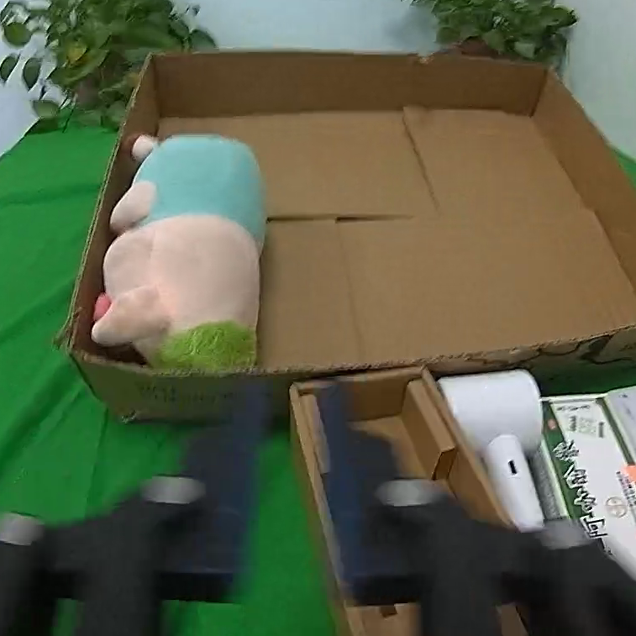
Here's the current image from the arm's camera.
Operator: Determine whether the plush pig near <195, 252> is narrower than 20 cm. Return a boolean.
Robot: True
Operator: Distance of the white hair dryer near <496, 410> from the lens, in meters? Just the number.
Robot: 0.230
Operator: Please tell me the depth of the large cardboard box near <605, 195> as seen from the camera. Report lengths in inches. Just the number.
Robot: 15.5
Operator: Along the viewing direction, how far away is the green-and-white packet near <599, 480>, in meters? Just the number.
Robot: 0.200
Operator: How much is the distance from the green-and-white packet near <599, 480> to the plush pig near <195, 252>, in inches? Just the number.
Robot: 9.5
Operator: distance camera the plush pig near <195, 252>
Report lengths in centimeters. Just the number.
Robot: 26.9
